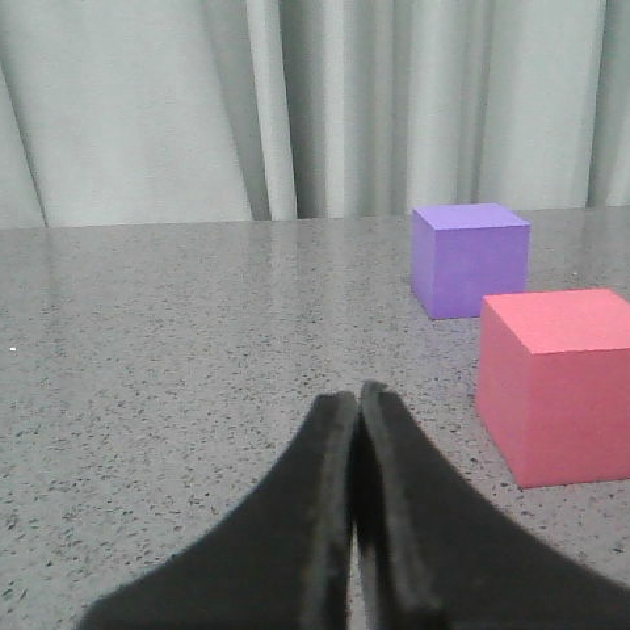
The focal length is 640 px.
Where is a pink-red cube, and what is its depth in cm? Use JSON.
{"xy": [580, 379], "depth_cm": 23.8}
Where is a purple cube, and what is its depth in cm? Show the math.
Location: (469, 248)
Opposite edges: (412, 261), (526, 261)
Span in pixels = 526 - 412 = 114 px
True span ≈ 7.6 cm
Distance from the camera = focal length × true span / span in pixels = 640 × 7.6 / 114 = 42.7 cm
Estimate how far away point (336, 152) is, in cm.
64.6
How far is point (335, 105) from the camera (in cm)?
62.8
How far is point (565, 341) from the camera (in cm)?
24.1
